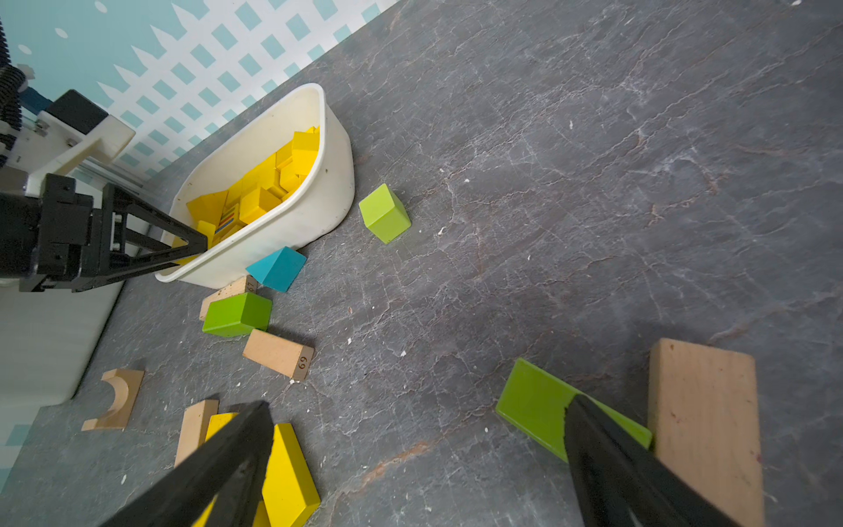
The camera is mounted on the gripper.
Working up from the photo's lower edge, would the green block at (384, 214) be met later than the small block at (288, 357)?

Yes

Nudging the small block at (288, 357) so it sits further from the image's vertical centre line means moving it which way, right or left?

Left

